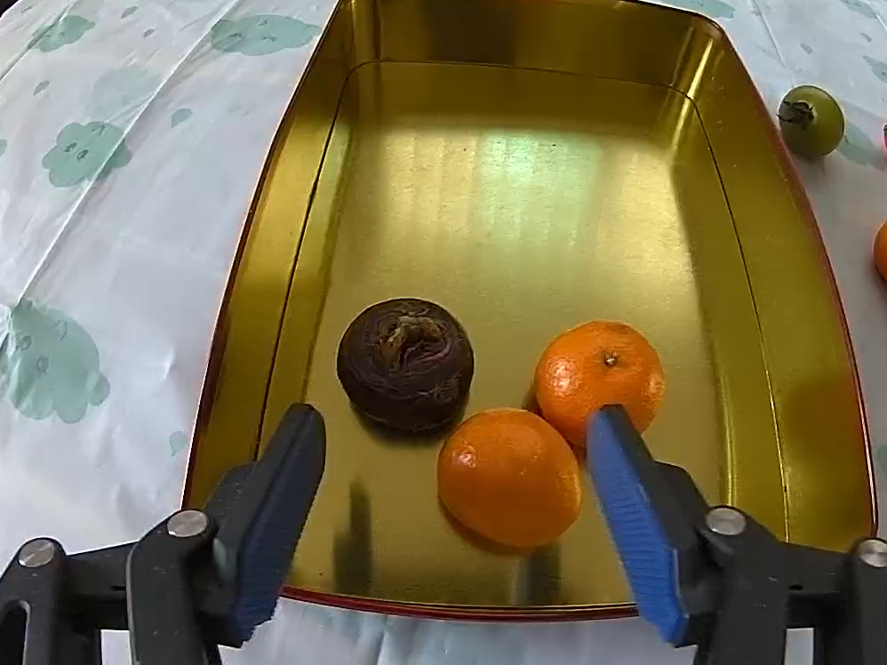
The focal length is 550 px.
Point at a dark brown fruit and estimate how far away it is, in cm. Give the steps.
Pixel: (404, 358)
Edges: (337, 365), (473, 365)
Size in the image = 473 − 337 = 136 px
True size ≈ 3.9 cm
Depth = focal length × true size ÷ size in the image = 550 × 3.9 ÷ 136 = 15.8 cm
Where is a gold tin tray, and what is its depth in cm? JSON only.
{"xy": [538, 161], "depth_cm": 22.7}
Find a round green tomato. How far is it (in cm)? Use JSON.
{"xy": [809, 117], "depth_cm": 22.2}
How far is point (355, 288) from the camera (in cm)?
19.0
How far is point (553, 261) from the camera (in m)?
0.201
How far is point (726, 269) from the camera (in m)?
0.201
